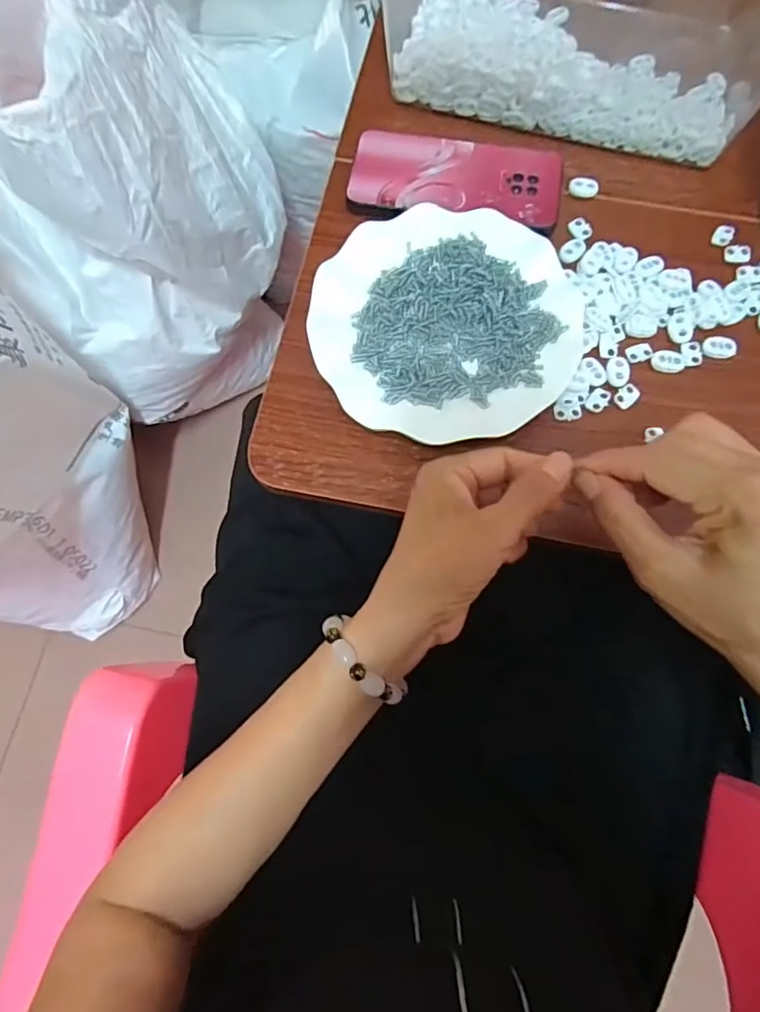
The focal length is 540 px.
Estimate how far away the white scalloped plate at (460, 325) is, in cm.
38.2
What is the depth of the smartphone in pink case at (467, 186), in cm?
42.6
